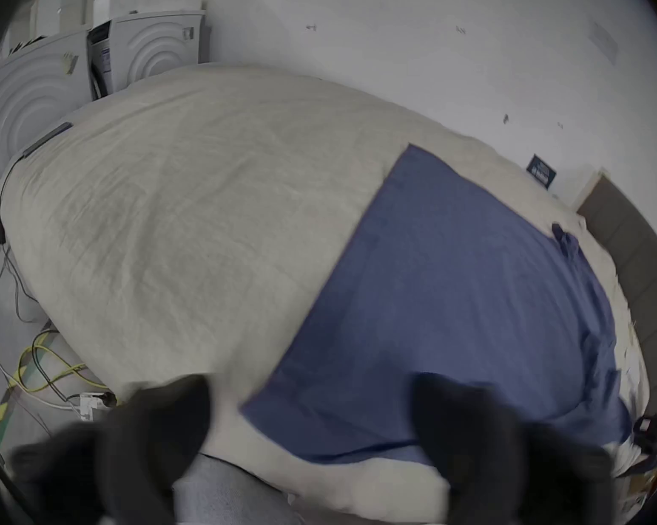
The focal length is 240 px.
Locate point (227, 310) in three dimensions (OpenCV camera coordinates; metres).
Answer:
(-0.074, 0.035, 0.164)

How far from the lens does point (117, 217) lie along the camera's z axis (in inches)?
7.25

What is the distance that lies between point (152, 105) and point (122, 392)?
60.8 centimetres

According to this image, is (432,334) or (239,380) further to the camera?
(432,334)

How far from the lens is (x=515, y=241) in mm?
348

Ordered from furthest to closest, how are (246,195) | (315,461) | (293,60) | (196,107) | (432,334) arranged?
(293,60) > (196,107) > (246,195) > (432,334) > (315,461)

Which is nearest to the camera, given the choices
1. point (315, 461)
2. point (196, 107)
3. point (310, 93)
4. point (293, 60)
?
point (315, 461)

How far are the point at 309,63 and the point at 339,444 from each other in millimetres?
1332

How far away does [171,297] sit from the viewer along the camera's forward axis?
157 mm

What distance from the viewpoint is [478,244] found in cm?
30.1

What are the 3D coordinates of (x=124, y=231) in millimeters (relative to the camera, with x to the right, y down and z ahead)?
(-197, -32, 178)

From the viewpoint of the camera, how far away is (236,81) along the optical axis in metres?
0.589

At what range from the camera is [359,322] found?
0.607 ft

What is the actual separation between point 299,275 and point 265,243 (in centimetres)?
4.4

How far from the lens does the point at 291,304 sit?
0.180 meters

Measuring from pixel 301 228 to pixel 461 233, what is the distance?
0.224m

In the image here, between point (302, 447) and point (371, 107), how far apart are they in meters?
0.795

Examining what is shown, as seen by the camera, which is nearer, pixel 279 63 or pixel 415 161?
pixel 415 161

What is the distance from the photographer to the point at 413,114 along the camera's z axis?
0.786 meters

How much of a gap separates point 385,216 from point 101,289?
299 millimetres

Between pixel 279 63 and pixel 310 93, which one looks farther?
pixel 279 63

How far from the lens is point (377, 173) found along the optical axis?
338 millimetres

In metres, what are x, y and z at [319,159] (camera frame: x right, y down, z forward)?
(-0.012, -0.148, 0.324)
